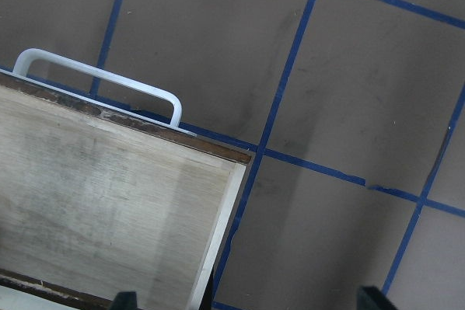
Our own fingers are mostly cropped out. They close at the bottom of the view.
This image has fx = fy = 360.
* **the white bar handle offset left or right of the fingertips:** 20 centimetres left
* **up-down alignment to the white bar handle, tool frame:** 15 centimetres up
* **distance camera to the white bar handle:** 35 centimetres
